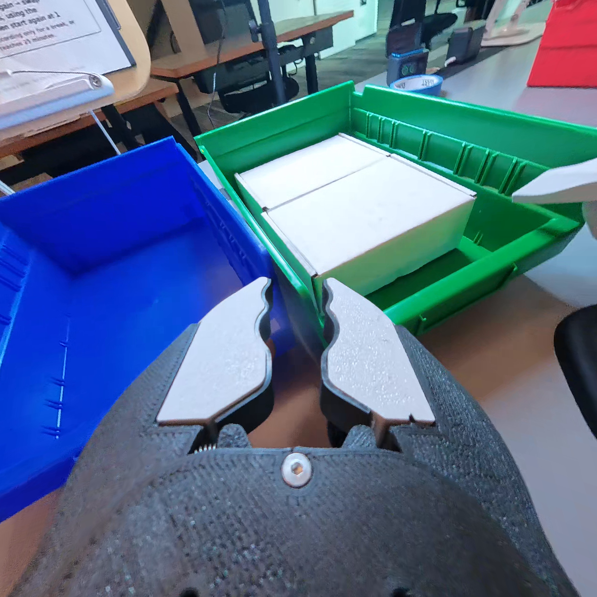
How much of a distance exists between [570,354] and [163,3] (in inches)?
205.99

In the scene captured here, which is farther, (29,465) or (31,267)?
(31,267)

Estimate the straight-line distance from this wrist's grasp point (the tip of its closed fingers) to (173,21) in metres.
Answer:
5.082

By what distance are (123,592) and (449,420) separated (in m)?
0.070

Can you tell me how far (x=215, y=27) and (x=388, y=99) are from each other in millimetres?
2383

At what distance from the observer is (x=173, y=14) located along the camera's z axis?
3278 millimetres

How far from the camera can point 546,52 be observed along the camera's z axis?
0.399m

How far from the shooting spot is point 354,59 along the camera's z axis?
3948mm

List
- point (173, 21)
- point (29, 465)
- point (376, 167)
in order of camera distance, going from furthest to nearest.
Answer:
point (173, 21) > point (376, 167) > point (29, 465)

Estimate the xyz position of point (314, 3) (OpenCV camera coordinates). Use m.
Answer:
(0.251, -4.633, 3.931)

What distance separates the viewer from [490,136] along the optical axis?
0.658 feet

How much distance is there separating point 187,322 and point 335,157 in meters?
0.246

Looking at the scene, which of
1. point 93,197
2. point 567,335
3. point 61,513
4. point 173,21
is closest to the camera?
point 61,513

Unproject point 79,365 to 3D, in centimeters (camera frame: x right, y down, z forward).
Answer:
(-20.9, 6.4, 23.8)

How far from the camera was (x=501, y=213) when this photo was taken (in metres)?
0.208

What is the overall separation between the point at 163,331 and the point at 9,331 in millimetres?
111

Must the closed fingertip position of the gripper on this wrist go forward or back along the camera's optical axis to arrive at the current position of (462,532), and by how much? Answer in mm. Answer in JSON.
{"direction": "back", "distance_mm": 102}

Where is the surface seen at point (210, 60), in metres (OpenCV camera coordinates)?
(-0.447, -1.205, 1.270)

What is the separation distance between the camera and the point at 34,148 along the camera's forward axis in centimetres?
114.6

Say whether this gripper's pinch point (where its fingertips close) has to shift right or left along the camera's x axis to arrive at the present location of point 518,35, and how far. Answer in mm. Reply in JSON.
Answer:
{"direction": "right", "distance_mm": 570}

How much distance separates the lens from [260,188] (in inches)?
10.81

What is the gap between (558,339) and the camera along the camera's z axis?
175 millimetres

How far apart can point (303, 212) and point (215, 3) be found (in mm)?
2525

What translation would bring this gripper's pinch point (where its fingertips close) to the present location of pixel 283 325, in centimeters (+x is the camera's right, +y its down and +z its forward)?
(-1.0, 2.8, 3.1)

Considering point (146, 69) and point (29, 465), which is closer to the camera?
point (29, 465)

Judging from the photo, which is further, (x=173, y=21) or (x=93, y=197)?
(x=173, y=21)

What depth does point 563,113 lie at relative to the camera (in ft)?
1.209
